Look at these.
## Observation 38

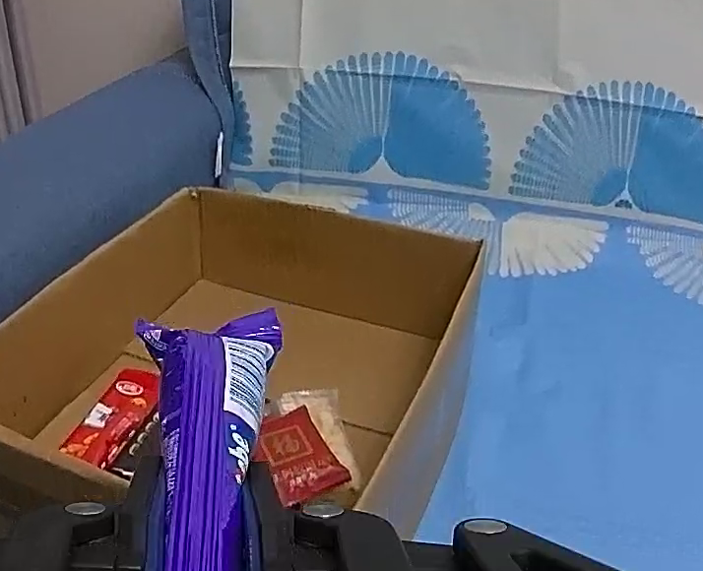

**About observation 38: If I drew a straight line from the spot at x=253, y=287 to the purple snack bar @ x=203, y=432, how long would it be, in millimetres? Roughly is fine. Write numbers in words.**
Five hundred sixty-six millimetres

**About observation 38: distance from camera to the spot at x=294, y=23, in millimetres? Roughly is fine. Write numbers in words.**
Eight hundred sixty-two millimetres

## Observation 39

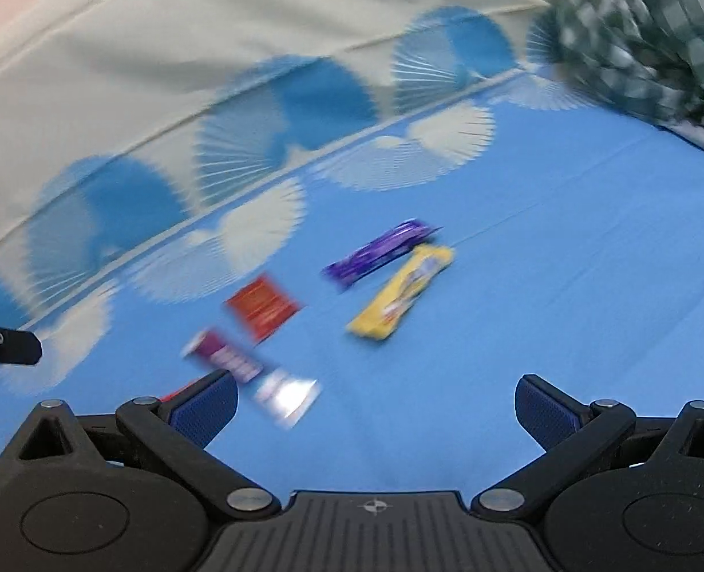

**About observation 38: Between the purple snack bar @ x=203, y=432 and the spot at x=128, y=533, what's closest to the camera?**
The spot at x=128, y=533

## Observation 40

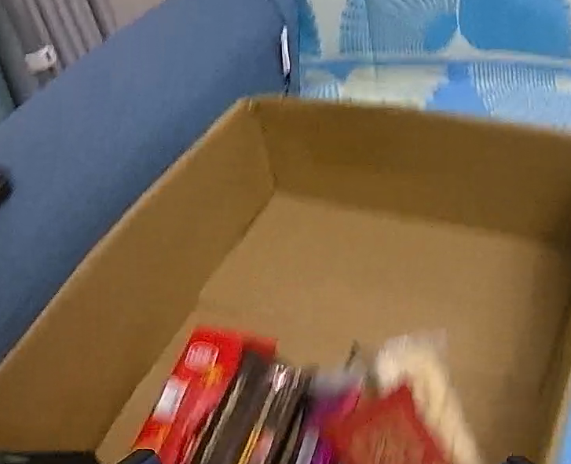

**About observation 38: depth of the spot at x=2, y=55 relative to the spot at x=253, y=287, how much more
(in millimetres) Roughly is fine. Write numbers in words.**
Four hundred twenty-two millimetres

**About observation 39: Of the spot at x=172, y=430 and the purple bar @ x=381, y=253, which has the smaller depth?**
The spot at x=172, y=430

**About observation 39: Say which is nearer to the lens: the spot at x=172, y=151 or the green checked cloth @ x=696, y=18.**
The green checked cloth @ x=696, y=18

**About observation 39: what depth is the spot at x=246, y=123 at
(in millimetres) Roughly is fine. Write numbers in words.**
Five hundred thirty-nine millimetres

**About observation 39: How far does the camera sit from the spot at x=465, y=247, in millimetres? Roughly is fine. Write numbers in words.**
Four hundred nine millimetres

